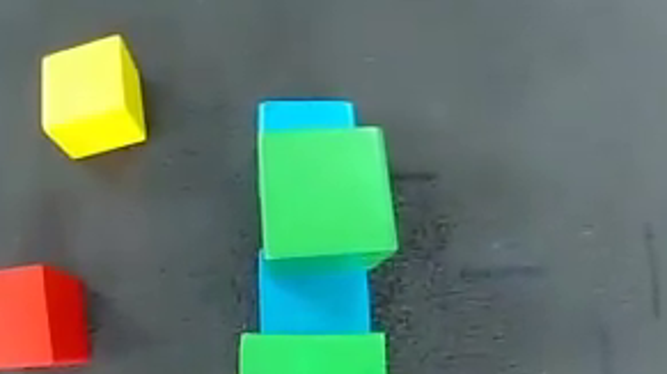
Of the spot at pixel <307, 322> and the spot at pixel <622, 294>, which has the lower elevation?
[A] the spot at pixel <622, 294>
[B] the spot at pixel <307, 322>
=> A
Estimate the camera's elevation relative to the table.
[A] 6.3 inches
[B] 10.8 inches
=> A
